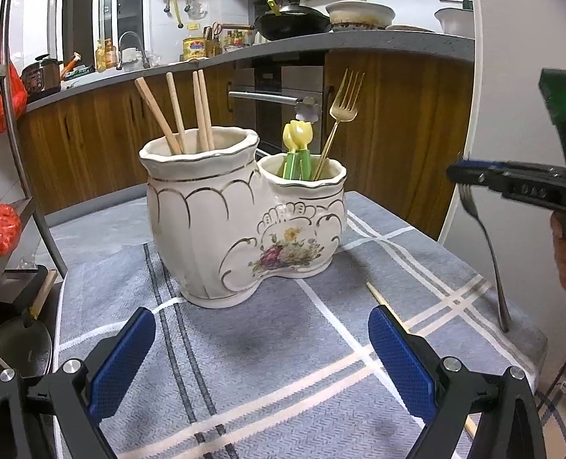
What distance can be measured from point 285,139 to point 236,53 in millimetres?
900

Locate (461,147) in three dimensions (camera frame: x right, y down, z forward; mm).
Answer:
(316, -144, 374)

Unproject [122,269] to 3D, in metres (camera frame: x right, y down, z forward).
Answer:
(-0.166, 0.041, 0.239)

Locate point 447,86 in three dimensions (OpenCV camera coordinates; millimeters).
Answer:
(294, -250, 350)

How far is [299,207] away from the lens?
0.20 metres

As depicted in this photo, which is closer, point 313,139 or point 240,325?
point 240,325

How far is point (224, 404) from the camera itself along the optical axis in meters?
0.14

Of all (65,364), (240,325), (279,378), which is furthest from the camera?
(240,325)

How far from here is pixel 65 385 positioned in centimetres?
4.6

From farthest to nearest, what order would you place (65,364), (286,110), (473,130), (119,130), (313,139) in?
(119,130) → (286,110) → (313,139) → (473,130) → (65,364)

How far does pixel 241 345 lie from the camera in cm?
18.5

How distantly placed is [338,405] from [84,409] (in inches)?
6.03

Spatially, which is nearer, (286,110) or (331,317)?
(331,317)

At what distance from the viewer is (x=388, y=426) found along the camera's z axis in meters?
0.13

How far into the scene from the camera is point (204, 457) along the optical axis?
0.357ft

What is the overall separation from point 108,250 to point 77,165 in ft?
1.97

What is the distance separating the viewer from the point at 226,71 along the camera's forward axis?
106.6cm

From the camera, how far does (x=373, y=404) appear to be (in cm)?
14.4

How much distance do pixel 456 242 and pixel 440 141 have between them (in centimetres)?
19.4

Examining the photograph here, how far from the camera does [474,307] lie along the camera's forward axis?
210 mm

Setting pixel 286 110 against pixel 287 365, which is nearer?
pixel 287 365

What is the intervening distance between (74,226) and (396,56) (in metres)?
1.69

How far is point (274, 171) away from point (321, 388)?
0.19 metres
